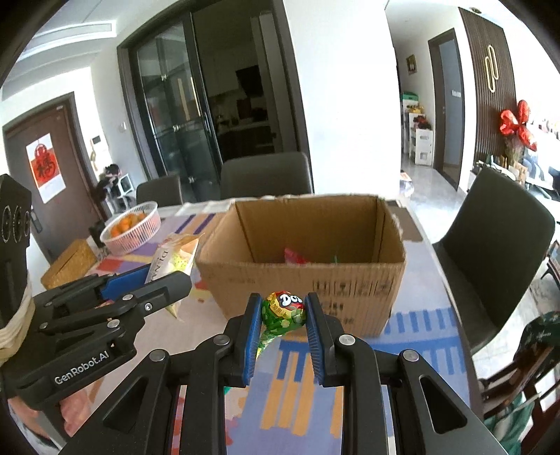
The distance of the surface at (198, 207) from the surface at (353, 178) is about 101 centimetres.
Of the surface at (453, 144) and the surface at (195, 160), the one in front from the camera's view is the surface at (195, 160).
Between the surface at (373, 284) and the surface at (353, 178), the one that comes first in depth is the surface at (373, 284).
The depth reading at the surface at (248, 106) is 306 centimetres.
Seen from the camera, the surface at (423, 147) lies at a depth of 260 centimetres.
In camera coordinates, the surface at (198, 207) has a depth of 75 centimetres.
